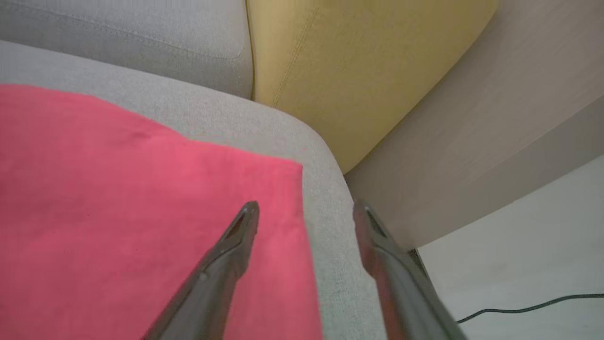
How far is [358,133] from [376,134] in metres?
0.05

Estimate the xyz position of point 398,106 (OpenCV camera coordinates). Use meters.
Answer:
(0.193, -0.164, 0.462)

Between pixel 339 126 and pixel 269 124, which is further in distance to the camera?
pixel 339 126

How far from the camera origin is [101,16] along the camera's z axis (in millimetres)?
305

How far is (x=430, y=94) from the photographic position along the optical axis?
478 mm

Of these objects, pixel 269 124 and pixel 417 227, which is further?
pixel 417 227

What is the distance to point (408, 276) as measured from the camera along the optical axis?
7.2cm

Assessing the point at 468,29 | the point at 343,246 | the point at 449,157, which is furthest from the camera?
the point at 449,157

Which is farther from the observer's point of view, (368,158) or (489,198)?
(368,158)

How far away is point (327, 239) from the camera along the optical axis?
23.2cm

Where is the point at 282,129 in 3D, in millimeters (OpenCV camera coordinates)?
(-27, -79, 313)

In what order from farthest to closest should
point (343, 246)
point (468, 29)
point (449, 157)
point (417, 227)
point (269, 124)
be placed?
point (417, 227) > point (449, 157) > point (468, 29) > point (269, 124) > point (343, 246)

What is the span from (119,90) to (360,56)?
0.32m

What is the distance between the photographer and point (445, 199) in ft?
1.53

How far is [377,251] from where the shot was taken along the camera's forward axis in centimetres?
8.2

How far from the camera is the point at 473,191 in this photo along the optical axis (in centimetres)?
44.5

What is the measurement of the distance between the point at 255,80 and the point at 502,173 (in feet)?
1.57

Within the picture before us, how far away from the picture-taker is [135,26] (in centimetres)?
32.6

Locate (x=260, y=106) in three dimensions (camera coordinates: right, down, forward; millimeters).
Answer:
(-60, -117, 330)

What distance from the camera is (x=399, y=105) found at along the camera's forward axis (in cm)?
46.0

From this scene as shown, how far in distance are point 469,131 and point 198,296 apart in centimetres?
50.6

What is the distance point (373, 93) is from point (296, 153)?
23.0 centimetres

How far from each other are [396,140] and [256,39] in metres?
0.37
